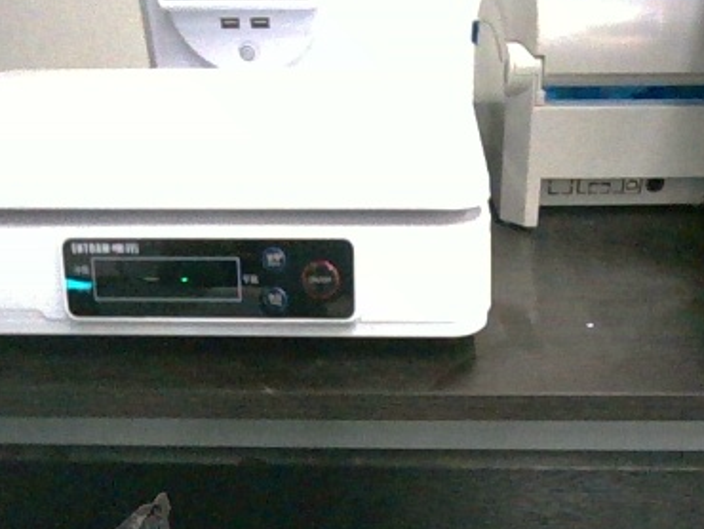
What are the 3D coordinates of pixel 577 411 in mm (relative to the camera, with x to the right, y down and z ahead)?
(105, 69, 345)

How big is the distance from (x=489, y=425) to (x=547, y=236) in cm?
19.7

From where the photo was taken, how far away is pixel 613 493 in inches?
14.24

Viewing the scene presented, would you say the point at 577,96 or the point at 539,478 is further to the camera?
the point at 577,96

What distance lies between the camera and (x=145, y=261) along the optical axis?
35.2 cm

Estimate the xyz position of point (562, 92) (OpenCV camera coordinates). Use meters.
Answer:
(0.134, -0.109, 0.495)

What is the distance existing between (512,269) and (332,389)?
169 millimetres

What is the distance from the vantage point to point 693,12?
474 mm

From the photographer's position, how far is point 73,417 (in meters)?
0.369

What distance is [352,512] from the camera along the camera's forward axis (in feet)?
1.224

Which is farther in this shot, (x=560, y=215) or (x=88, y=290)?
(x=560, y=215)

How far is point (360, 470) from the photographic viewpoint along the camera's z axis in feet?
1.192

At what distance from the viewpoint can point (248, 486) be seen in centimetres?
37.1

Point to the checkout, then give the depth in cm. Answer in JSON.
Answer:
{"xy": [674, 337], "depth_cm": 38.7}

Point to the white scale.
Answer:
(124, 164)

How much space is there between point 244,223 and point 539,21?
0.799ft

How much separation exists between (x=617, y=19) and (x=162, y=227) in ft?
1.005

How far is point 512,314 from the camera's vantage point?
16.34 inches

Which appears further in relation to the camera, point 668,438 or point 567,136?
point 567,136
